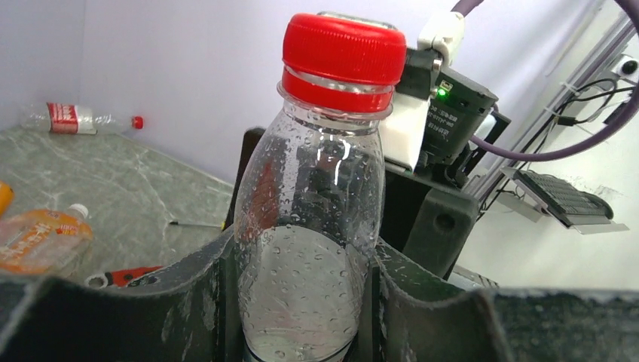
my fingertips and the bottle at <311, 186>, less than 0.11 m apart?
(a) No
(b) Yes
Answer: b
